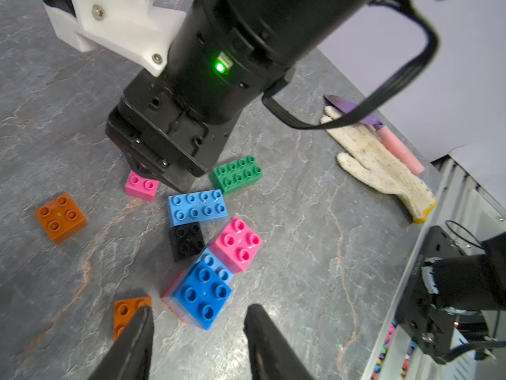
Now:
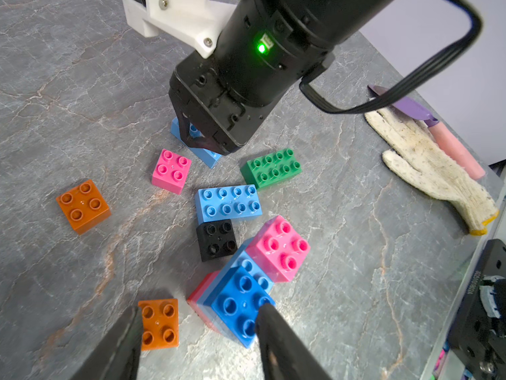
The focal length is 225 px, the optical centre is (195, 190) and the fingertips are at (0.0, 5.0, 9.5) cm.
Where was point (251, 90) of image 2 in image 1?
[212, 109]
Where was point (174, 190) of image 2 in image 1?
[147, 198]
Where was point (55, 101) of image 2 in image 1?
[31, 120]
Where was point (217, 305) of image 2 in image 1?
[180, 296]
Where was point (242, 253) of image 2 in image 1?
[205, 250]
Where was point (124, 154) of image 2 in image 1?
[99, 168]
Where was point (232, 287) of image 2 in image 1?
[193, 279]
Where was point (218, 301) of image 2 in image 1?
[181, 292]
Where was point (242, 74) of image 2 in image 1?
[200, 94]
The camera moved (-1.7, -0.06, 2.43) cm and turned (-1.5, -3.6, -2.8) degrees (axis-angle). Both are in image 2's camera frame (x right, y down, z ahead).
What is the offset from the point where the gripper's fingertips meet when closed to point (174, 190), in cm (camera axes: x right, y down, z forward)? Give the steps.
Same point in image 1: (147, 198)
Lens distortion: small
Corrected for the turn = (147, 198) rotated by (1.5, 3.6, 2.8) degrees = (161, 190)
Disparity in x = 161 - 174 = -13 px
Pixels from centre = 161 - 195 = -34 px
Depth = (focal length × move right - pixels from centre × move ahead) / disparity = (225 × (-1.7) - (-34) × 2.43) / (-13) = (-382.5 - (-82.62)) / (-13) = -299.88 / (-13) = 23.1 cm
Right of the camera = (x - centre x) × depth / focal length = (174 - 195) × 23.1 / 225 = -2.2 cm
Down from the camera = (y - centre y) × depth / focal length = (190 - 190) × 23.1 / 225 = 0.0 cm
From the fingertips = (right, down, depth) - fingertips = (-2.2, 0.0, 23.1) - (0.0, 5.0, 9.5) = (-2.2, -5.0, 13.6) cm
Between the fingers? no
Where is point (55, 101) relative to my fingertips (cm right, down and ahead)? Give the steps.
Same point in image 1: (31, 120)
Lens distortion: small
Corrected for the turn = (31, 120) rotated by (1.5, 3.6, 2.8) degrees = (54, 109)
Disparity in y = 109 - 101 = 8 px, too small to triangulate
Depth ≈ 24.1 cm
Right of the camera ≈ -15.1 cm
Down from the camera ≈ -9.0 cm
From the fingertips = (right, down, depth) - fingertips = (-15.1, -9.0, 24.1) - (0.0, 5.0, 9.5) = (-15.1, -14.0, 14.6) cm
Between the fingers? no
